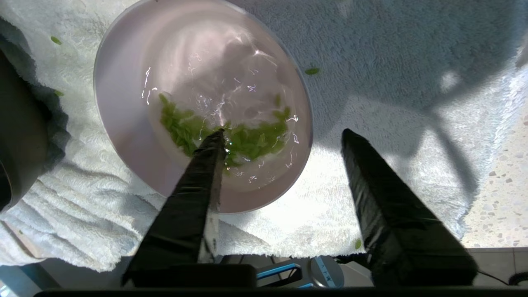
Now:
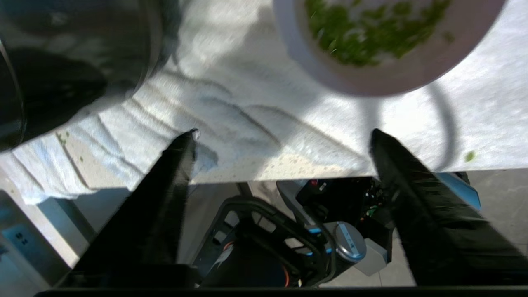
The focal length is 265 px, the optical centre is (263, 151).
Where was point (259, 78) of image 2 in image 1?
hidden
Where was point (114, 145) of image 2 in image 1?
[44, 223]
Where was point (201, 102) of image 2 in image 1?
[103, 192]
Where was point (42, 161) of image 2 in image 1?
out of view
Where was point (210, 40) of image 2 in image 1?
[95, 138]
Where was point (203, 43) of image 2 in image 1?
[90, 140]
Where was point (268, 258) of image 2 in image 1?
out of view
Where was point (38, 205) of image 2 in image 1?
out of view
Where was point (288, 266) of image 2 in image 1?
out of view
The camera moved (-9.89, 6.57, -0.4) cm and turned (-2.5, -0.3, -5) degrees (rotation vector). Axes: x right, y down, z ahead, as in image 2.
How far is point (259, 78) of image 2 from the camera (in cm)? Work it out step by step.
Same point in image 1: hidden, so can't triangulate
Estimated depth ≈ 24.0 cm
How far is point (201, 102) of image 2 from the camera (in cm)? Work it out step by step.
Same point in image 1: (103, 192)
Lens distortion: small
Corrected for the turn = (103, 192) rotated by (2.5, 0.3, 5) degrees = (103, 166)
Disparity in x = 103 − 201 = -98 px
Pixels from centre = 103 − 263 = -160 px
Depth = (focal length × move right − pixels from centre × move ahead) / disparity = (265 × (-9.89) − (-160) × (-0.4)) / (-98) = (-2620.85 − 64) / (-98) = -2684.85 / (-98) = 27.4 cm
